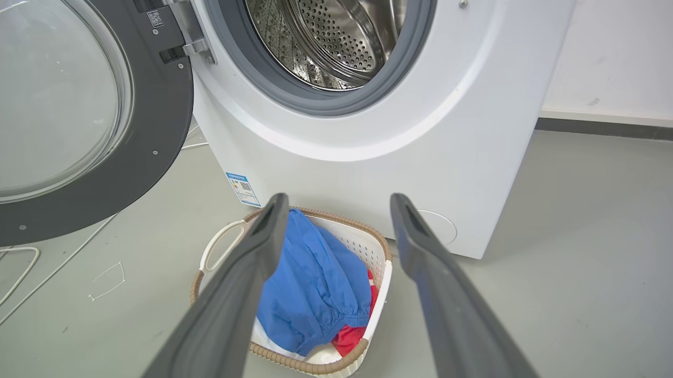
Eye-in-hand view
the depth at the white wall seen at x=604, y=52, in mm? 658 millimeters
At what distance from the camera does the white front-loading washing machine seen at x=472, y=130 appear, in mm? 345 millimeters
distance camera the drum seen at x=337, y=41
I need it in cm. 72.8 centimeters
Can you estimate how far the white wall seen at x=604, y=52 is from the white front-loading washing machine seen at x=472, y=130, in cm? 69.3 centimeters
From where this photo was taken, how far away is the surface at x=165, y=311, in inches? 22.2 inches
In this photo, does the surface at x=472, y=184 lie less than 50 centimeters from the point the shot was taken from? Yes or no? Yes
